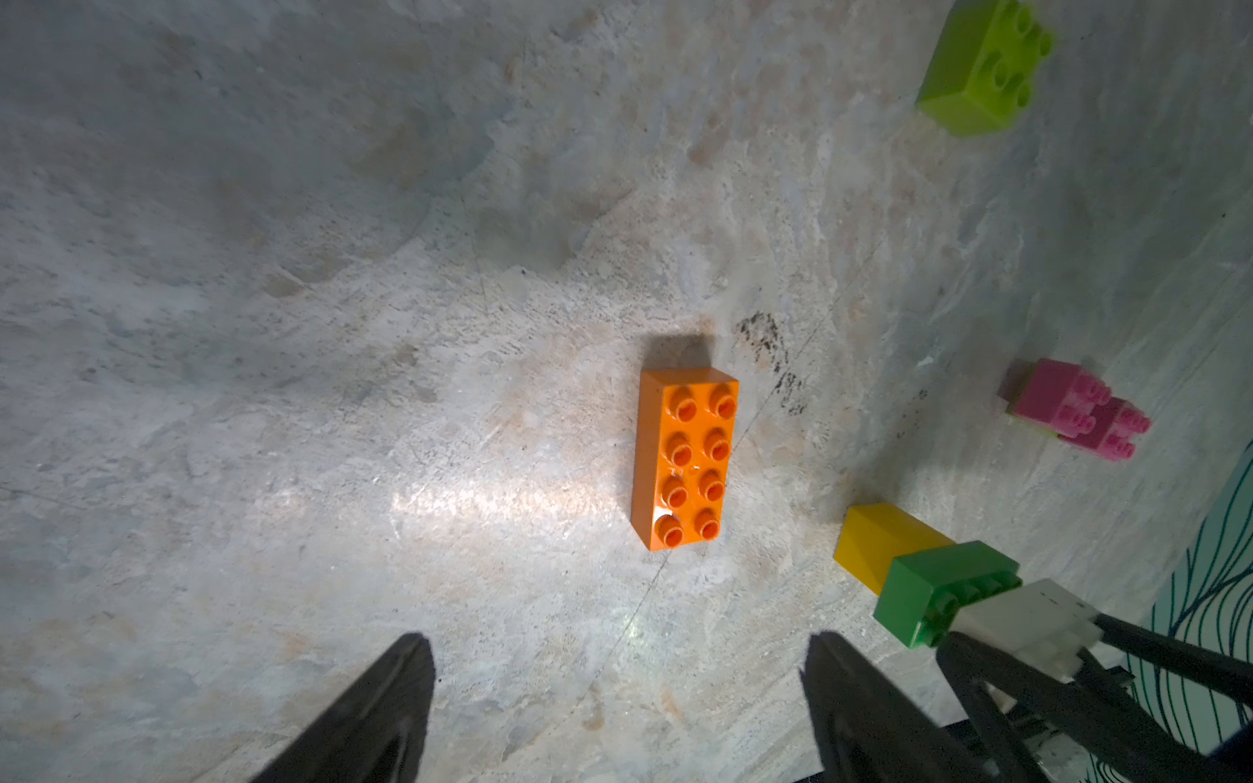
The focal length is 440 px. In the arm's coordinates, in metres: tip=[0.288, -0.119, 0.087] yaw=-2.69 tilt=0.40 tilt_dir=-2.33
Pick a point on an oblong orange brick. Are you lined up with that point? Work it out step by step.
Oblong orange brick: pixel (685, 468)
Spot straight below the gripper: (542, 476)
Offset right in the image ~ 0.049 m
Offset up in the image ~ 0.004 m
Image right, in the arm's axes = (cos(yaw), sin(yaw)) = (cos(-2.69), sin(-2.69)) = (-0.900, -0.436)
Image up, in the arm's axes = (-sin(yaw), cos(yaw)) = (0.436, -0.900)
Move = offset right * image right + offset up * image up = 0.049 * (-0.900, -0.436) + 0.004 * (0.436, -0.900) = (-0.042, -0.025) m
Goal = tip + move = (0.288, -0.119) + (-0.042, -0.025) = (0.246, -0.144) m
Distance to move = sqrt((-0.042)**2 + (-0.025)**2) = 0.049 m
Lined up (within 0.02 m)? 0.049 >= 0.02, so no
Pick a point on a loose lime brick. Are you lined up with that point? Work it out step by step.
Loose lime brick: pixel (983, 64)
Spot straight below the gripper: (542, 476)
Offset right in the image ~ 0.165 m
Offset up in the image ~ 0.134 m
Image right, in the arm's axes = (cos(yaw), sin(yaw)) = (cos(-2.69), sin(-2.69)) = (-0.900, -0.436)
Image up, in the arm's axes = (-sin(yaw), cos(yaw)) = (0.436, -0.900)
Move = offset right * image right + offset up * image up = 0.165 * (-0.900, -0.436) + 0.134 * (0.436, -0.900) = (-0.090, -0.193) m
Goal = tip + move = (0.288, -0.119) + (-0.090, -0.193) = (0.198, -0.312) m
Distance to move = sqrt((-0.090)**2 + (-0.193)**2) = 0.213 m
Lined up (within 0.02 m)? 0.213 >= 0.02, so no
